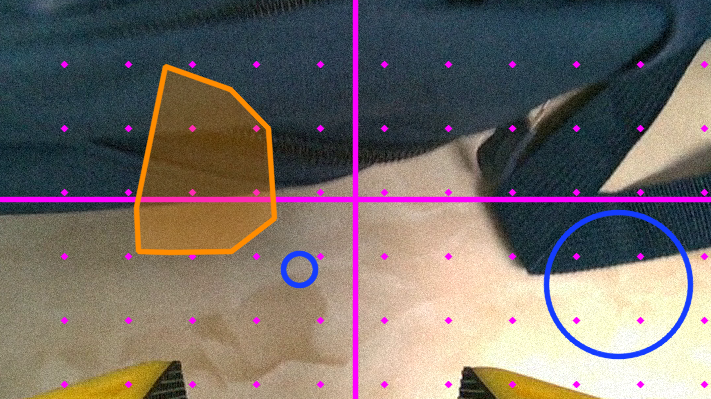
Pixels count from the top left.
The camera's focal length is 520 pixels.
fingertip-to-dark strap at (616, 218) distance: 0.128 meters
